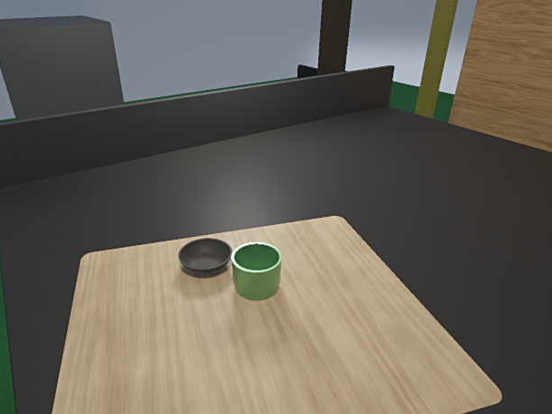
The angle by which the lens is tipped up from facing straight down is 61°.
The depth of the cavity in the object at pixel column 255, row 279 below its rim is 46 mm.
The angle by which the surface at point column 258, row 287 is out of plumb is 3°.
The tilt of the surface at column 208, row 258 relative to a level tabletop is 2°.
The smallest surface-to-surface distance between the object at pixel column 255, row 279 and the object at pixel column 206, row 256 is 17 mm.
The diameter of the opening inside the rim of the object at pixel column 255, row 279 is 61 mm.
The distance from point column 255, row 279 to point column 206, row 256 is 127 mm.
